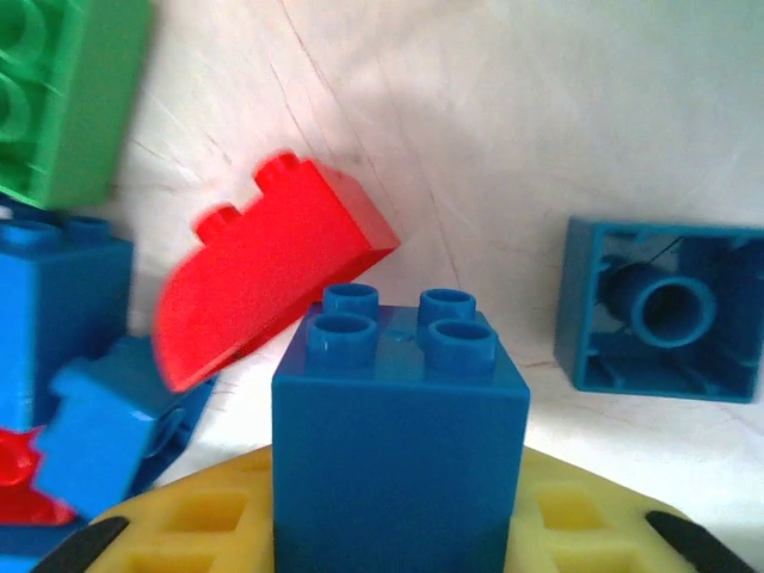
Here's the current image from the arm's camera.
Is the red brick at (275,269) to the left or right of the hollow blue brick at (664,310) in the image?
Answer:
left
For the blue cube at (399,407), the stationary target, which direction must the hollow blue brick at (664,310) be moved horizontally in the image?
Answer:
left
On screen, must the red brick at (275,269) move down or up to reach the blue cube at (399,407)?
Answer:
down
